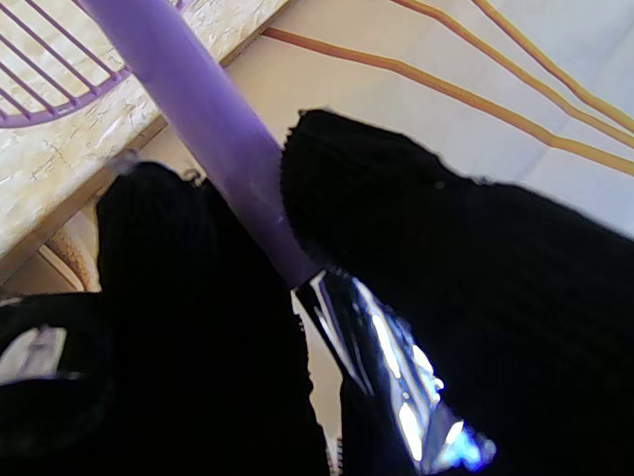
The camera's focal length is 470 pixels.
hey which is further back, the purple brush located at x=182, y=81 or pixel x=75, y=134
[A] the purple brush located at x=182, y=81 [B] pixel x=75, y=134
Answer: B
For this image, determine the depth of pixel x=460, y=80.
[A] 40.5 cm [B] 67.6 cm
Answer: A
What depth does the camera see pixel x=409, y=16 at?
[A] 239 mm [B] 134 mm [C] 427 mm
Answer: C
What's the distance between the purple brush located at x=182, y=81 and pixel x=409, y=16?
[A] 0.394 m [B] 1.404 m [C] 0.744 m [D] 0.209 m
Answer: A
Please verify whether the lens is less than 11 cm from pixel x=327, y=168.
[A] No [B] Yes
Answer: B
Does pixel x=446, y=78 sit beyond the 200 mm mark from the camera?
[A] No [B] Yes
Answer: B
